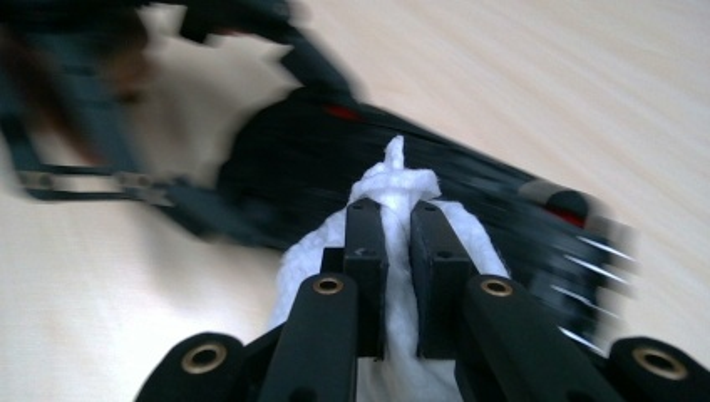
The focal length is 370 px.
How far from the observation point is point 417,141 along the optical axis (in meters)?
0.12

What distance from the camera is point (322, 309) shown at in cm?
6.1

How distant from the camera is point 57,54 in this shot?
0.10 m

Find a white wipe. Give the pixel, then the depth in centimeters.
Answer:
[394,178], 9.6 centimeters

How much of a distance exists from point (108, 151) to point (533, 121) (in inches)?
7.65

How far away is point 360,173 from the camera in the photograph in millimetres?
133

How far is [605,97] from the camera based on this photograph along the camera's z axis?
211 millimetres

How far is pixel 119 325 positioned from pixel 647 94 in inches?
11.49

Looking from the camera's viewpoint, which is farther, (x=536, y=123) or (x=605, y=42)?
(x=605, y=42)

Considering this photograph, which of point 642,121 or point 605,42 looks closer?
point 642,121

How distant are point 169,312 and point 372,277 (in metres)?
0.10

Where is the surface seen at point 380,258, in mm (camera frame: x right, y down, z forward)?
(5, 11, 71)

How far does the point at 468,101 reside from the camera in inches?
8.03

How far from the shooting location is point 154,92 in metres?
0.20

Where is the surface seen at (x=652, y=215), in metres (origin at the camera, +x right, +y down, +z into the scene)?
(0.136, 0.007, 0.165)

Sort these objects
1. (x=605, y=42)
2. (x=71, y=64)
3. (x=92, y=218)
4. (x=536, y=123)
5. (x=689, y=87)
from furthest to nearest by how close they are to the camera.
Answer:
1. (x=605, y=42)
2. (x=689, y=87)
3. (x=536, y=123)
4. (x=92, y=218)
5. (x=71, y=64)

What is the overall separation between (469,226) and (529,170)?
0.349 feet

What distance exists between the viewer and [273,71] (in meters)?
0.21
